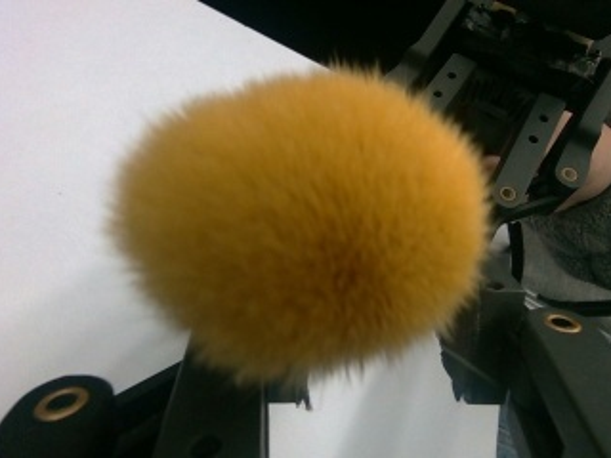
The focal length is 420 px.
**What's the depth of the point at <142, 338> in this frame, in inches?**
The point at <142, 338> appears at a camera distance of 7.9 inches.

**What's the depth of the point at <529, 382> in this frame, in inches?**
The point at <529, 382> appears at a camera distance of 2.7 inches.

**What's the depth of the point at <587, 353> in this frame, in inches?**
The point at <587, 353> appears at a camera distance of 2.4 inches.

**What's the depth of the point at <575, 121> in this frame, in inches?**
The point at <575, 121> appears at a camera distance of 5.4 inches.

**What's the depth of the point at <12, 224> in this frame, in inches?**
The point at <12, 224> appears at a camera distance of 8.8 inches.

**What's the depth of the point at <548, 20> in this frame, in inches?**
The point at <548, 20> appears at a camera distance of 5.4 inches.

